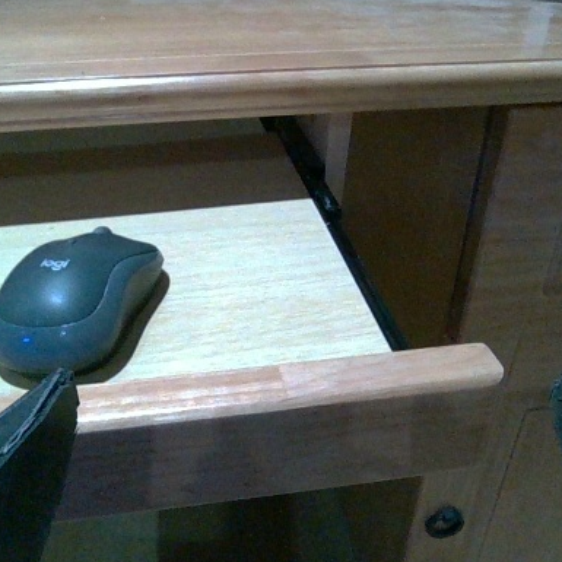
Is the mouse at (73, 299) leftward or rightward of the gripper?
left
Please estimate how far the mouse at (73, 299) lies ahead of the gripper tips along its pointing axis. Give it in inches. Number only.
4.1
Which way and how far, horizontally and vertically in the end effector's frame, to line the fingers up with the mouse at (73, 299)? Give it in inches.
left: 3.1, then down: 2.0
